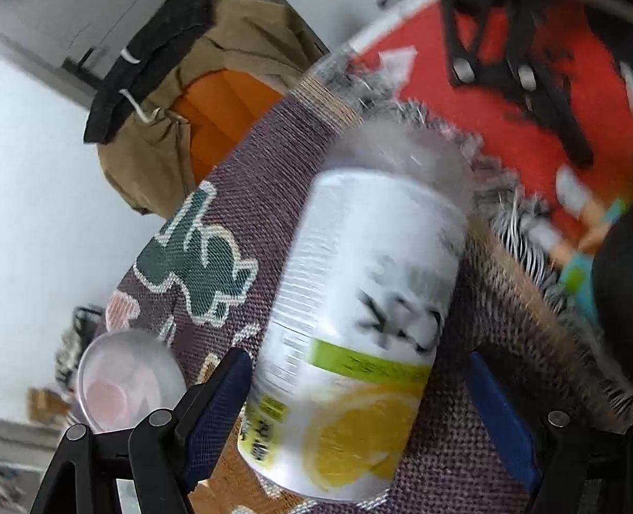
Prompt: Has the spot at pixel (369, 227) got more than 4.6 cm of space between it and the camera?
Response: Yes.

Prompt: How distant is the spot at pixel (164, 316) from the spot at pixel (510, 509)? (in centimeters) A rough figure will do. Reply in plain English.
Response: As the crow flies, the spot at pixel (510, 509) to the spot at pixel (164, 316) is 26 cm.

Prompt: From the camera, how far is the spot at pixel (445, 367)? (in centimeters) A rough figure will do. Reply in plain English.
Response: The spot at pixel (445, 367) lies at roughly 11 cm from the camera.

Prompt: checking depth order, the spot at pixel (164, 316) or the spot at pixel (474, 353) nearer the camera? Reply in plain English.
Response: Weighing the spot at pixel (164, 316) against the spot at pixel (474, 353) for camera distance, the nearer is the spot at pixel (474, 353).

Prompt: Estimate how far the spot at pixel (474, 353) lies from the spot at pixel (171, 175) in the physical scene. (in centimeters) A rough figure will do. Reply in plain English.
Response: The vector from the spot at pixel (171, 175) to the spot at pixel (474, 353) has a length of 79 cm.

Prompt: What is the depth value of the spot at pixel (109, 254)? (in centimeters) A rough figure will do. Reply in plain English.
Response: As far as I can tell, the spot at pixel (109, 254) is 146 cm from the camera.

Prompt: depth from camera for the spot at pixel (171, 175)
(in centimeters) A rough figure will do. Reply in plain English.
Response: The spot at pixel (171, 175) has a depth from the camera of 73 cm.

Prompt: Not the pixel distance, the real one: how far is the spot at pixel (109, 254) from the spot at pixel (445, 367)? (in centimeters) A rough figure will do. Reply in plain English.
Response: The spot at pixel (109, 254) and the spot at pixel (445, 367) are 177 cm apart.

